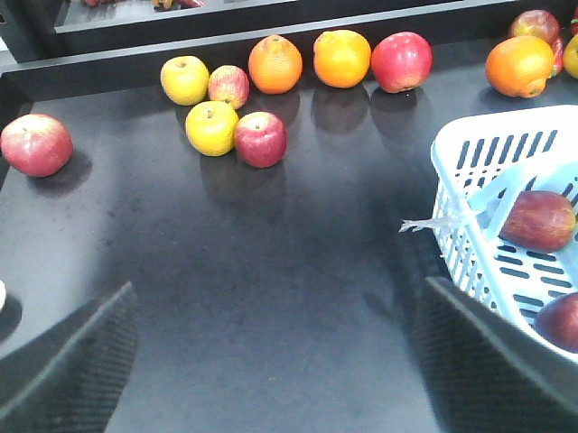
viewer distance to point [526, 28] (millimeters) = 714
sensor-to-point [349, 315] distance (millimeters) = 501
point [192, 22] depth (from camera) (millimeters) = 828
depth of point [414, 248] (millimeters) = 550
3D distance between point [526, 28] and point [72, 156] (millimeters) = 739
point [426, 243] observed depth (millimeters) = 553
